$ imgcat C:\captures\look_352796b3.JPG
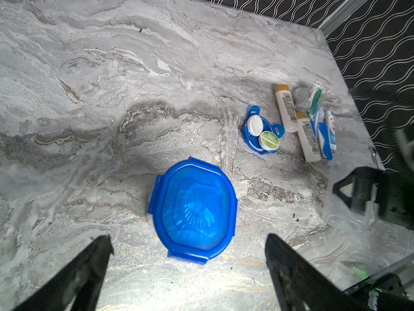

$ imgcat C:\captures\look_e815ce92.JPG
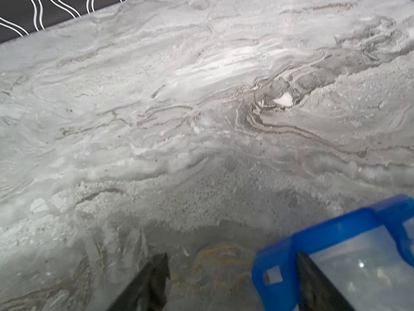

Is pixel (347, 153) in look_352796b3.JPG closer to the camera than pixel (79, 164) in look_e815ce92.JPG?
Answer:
No.
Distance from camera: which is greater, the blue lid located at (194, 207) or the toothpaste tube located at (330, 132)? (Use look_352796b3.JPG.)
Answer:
toothpaste tube
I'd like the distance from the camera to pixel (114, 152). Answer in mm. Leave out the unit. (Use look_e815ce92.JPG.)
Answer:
219
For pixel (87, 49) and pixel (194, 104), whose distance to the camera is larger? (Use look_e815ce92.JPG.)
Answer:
pixel (87, 49)
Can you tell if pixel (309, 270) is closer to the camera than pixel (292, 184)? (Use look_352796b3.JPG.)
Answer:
Yes.
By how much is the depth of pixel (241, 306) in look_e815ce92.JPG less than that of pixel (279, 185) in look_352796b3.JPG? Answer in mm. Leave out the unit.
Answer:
257
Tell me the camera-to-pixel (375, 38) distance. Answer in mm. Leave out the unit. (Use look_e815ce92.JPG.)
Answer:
259
